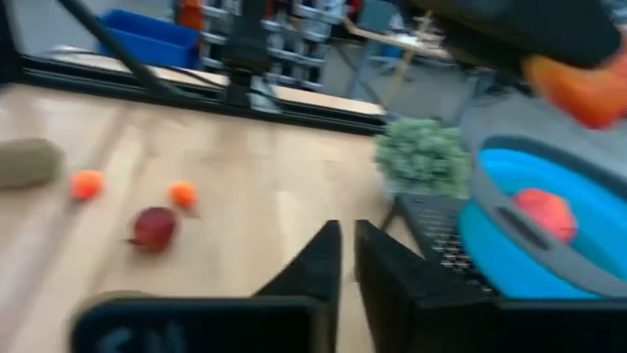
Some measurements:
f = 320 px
Check which of the surface at 190,99 and the surface at 507,197 is farther from the camera.
Answer:
the surface at 190,99
Okay, the surface at 409,261 versus the surface at 22,299: which one's closer to the camera?
Answer:
the surface at 409,261
distance camera the surface at 613,212
Answer:
29.3 cm
What distance is there between the surface at 613,212 and the surface at 22,82?
Answer:
82.4 cm
How far is the surface at 22,299 located from the surface at 190,99?
Answer:
40.5 cm
